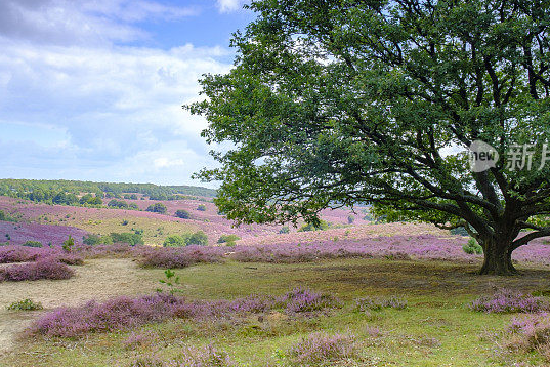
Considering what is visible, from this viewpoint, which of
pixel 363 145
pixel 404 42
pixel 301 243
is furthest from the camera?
pixel 301 243

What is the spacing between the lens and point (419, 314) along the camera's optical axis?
947 cm

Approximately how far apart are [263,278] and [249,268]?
150 inches

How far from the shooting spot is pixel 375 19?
11.4 m

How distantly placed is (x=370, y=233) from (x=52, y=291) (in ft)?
107

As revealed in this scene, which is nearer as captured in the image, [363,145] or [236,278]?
[363,145]

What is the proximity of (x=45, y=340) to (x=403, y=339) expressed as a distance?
7.14 m

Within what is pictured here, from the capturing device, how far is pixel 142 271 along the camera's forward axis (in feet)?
65.2

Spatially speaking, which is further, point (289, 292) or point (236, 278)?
point (236, 278)

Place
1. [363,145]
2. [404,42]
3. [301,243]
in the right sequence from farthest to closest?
[301,243]
[404,42]
[363,145]

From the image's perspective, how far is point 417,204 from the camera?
1584 cm

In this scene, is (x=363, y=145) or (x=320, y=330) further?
(x=363, y=145)

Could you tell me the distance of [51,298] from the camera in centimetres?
1374

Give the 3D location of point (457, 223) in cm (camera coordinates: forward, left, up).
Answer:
(1873, -827, -181)

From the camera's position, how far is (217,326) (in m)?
9.11

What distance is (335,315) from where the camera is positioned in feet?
32.2

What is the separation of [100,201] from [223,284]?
6418 cm

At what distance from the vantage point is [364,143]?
11.6 m

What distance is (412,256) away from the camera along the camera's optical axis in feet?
85.7

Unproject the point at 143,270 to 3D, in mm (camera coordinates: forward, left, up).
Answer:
(20226, 6203, -4071)

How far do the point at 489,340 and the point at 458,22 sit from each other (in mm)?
8215

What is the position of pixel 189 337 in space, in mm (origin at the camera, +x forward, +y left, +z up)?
(8480, 1668, -3029)

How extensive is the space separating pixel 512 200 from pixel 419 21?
23.9 feet
